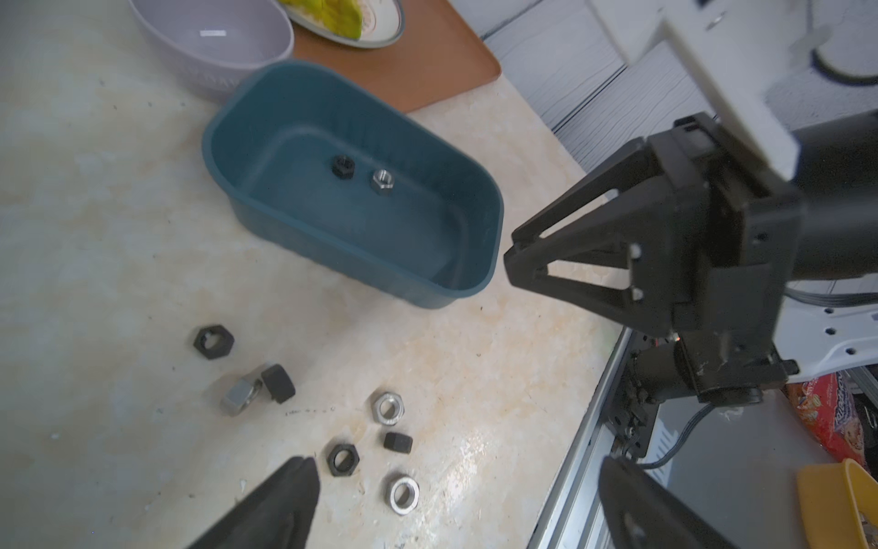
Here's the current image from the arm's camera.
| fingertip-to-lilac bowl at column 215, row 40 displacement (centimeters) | left 23, then up 15, then forward 30 |
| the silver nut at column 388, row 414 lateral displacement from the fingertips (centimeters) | left 5 |
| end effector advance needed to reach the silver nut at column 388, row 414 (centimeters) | 12 |
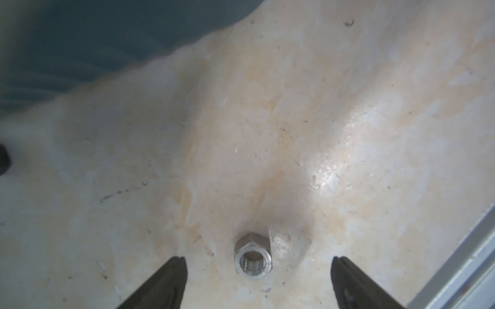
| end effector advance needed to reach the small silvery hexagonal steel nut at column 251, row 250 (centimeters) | 1 |
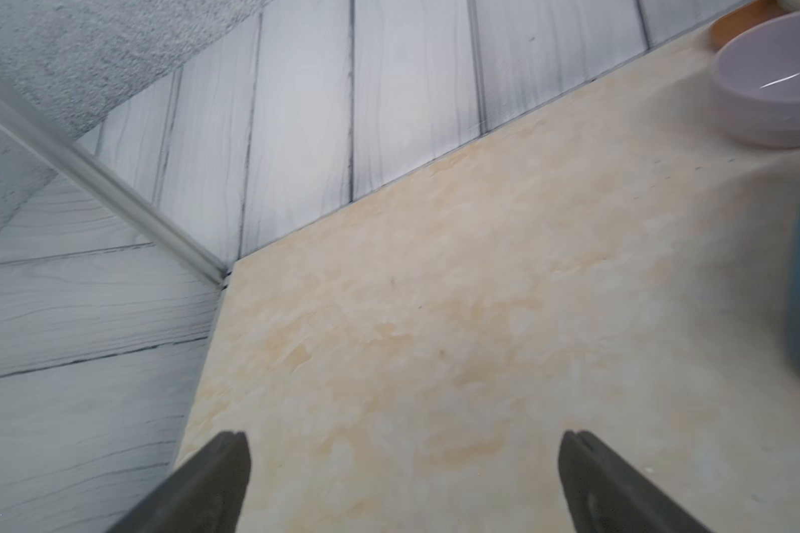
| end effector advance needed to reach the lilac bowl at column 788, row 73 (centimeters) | 26 |
